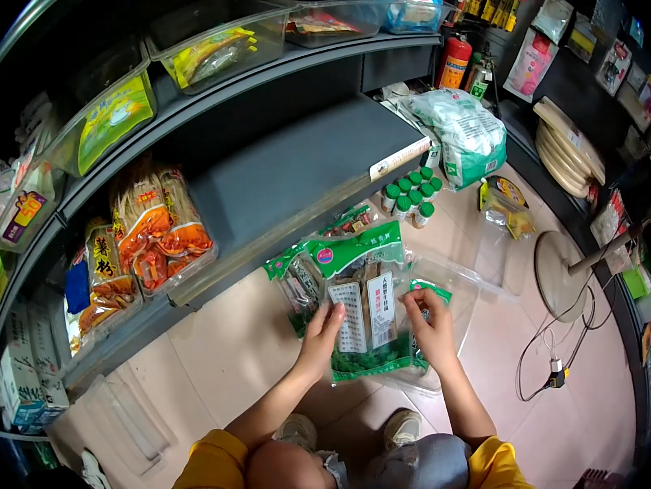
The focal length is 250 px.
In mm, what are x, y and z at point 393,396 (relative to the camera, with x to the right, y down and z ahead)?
(178, 398, 557)

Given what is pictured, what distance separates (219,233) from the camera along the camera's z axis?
23.53 inches

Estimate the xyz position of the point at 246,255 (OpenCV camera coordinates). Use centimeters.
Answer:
(-19.0, 2.6, 58.3)

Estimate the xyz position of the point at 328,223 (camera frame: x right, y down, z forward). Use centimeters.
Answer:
(0.8, -6.3, 75.4)

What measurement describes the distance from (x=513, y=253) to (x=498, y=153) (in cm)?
38.8

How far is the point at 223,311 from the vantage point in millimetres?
662

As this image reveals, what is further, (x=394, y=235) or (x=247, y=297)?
(x=247, y=297)

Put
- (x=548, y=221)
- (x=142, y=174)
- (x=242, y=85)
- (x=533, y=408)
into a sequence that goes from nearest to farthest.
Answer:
(x=242, y=85) < (x=142, y=174) < (x=533, y=408) < (x=548, y=221)

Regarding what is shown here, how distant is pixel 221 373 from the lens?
23.36 inches

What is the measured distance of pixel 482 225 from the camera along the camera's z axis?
0.77m

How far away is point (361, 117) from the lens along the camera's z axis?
0.73 m

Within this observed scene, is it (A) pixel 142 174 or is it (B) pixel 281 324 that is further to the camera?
(B) pixel 281 324

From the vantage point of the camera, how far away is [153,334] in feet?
1.94

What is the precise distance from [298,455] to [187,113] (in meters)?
0.48

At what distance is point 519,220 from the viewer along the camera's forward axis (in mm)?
753

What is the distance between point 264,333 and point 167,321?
0.29m

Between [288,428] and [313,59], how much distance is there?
0.75 metres

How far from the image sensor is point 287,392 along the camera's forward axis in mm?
290

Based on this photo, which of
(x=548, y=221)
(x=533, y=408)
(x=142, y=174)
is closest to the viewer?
(x=142, y=174)

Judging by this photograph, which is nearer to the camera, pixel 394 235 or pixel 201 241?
pixel 394 235

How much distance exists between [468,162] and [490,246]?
0.983 feet

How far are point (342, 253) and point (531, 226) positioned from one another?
92.1cm

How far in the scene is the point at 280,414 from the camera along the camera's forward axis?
0.916ft
